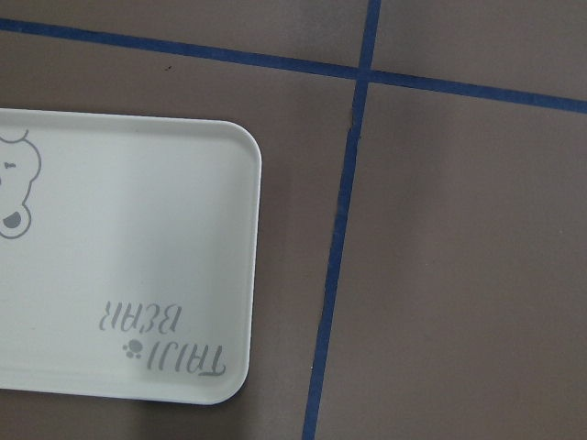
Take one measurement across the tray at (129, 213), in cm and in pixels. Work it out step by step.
Physical span ≈ 22.7 cm
Edge pixels: (115, 397), (132, 117)
Span in pixels = √((132 − 115)² + (397 − 117)²) = 281 px
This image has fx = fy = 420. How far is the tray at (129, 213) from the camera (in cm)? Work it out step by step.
Depth = focal length × physical span / span in pixels = 420 × 22.7 / 281 = 33.9 cm
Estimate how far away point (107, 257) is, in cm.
34.6
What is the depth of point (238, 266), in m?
0.345
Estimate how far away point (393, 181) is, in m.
0.346
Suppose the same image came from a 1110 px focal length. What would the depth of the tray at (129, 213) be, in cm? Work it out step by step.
Depth = focal length × physical span / span in pixels = 1110 × 22.7 / 281 = 89.7 cm
